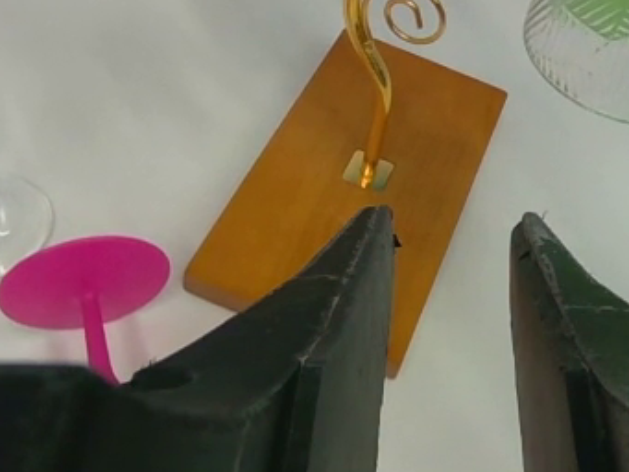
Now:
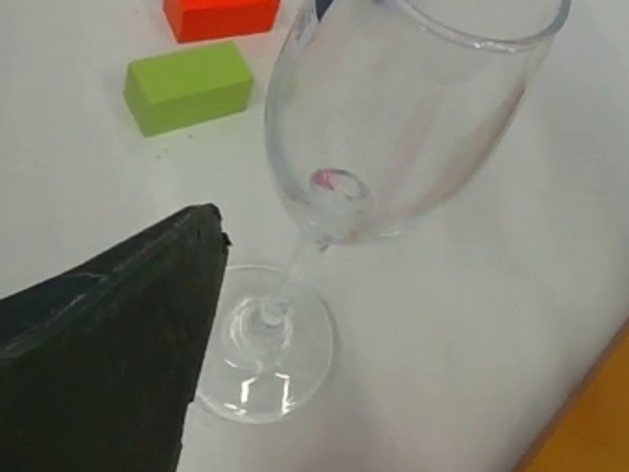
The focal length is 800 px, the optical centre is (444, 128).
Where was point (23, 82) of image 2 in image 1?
out of view
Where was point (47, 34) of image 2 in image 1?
out of view
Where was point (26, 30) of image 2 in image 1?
out of view
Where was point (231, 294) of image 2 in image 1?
out of view
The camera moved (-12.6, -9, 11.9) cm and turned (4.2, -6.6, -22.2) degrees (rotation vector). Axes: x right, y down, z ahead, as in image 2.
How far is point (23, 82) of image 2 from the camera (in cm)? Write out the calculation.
Match in image 1: out of view, so can't triangulate
Estimated depth ≈ 34.9 cm
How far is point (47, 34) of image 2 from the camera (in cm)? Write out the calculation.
Match in image 1: out of view, so can't triangulate
Estimated depth ≈ 36.8 cm
